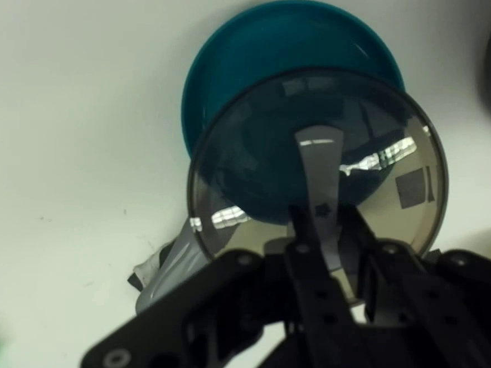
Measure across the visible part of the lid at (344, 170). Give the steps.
True size ≈ 10.8 cm
Edges: (194, 154), (446, 181)
Size in the image = √((446 - 194)² + (181 - 154)²) = 253 px
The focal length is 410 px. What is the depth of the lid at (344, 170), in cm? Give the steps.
Distance from the camera = focal length × true size / size in the image = 410 × 10.8 / 253 = 17.5 cm
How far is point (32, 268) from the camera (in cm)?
28.7
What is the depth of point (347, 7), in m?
0.211
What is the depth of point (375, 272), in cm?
11.9
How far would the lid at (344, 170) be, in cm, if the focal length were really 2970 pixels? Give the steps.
Distance from the camera = focal length × true size / size in the image = 2970 × 10.8 / 253 = 126.8 cm
